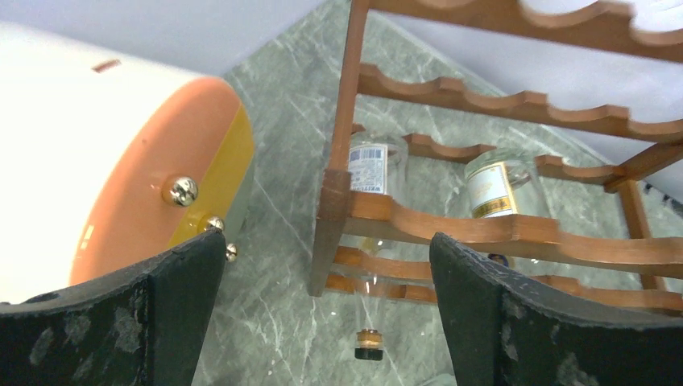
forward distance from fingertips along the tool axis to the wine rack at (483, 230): 2.9 cm
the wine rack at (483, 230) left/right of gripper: Right
